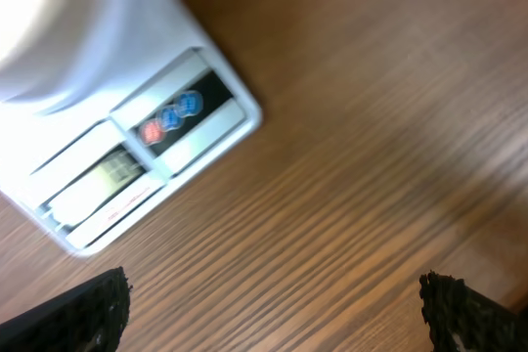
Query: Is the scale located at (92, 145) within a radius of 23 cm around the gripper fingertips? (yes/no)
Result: Yes
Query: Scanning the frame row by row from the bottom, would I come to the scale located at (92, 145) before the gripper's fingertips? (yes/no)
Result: No
